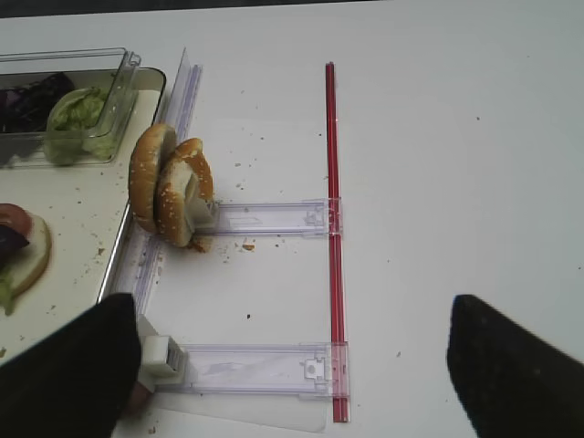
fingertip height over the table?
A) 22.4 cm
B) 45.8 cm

A)

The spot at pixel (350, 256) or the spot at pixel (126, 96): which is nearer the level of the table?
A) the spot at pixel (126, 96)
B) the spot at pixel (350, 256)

B)

